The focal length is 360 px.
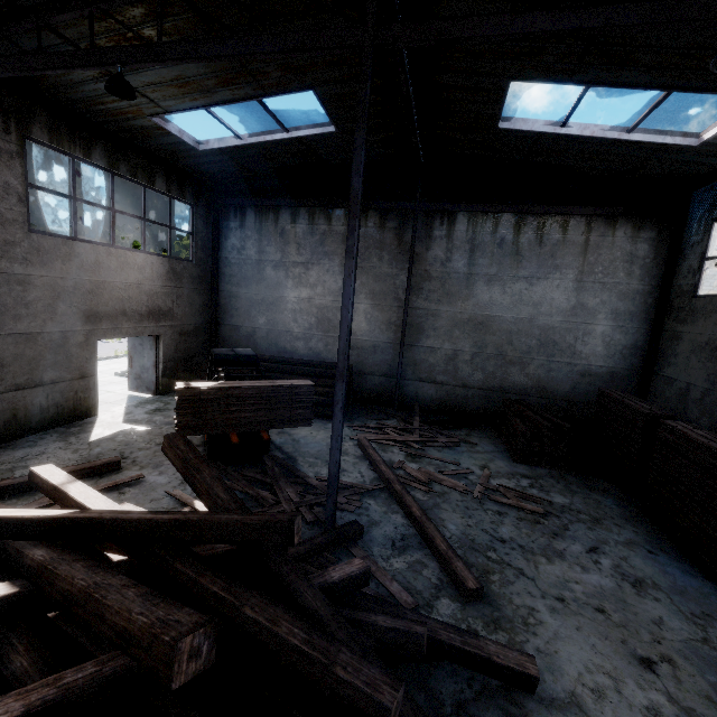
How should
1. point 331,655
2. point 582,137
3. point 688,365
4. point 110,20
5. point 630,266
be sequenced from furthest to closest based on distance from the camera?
point 630,266 > point 688,365 > point 582,137 > point 110,20 > point 331,655

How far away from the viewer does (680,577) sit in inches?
226

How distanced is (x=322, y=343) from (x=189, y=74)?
343 inches

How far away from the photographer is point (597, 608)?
496 cm

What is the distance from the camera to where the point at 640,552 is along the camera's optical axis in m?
6.27

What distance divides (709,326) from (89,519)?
13.2 meters

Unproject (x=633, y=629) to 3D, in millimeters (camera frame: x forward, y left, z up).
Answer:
(4684, -3593, -3535)

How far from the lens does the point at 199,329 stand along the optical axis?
14.3 m

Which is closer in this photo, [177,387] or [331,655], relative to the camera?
[331,655]

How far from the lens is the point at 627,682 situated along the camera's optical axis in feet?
13.0

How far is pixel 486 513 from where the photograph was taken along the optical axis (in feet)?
23.2

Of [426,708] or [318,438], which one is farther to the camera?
[318,438]

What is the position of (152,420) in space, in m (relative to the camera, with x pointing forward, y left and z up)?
(10.37, 5.94, -1.80)

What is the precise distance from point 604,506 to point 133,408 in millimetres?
12944

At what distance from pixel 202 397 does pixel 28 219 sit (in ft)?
20.3

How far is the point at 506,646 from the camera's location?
3.84m

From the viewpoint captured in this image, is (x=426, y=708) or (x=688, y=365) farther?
(x=688, y=365)

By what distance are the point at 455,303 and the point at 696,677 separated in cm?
1025

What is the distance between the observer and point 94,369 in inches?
399

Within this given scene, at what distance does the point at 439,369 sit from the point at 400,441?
380cm

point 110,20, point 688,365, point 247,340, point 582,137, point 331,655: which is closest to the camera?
point 331,655

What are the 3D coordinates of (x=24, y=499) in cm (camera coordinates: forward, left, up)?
(626, 584, -246)

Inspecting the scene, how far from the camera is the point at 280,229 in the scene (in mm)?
13828
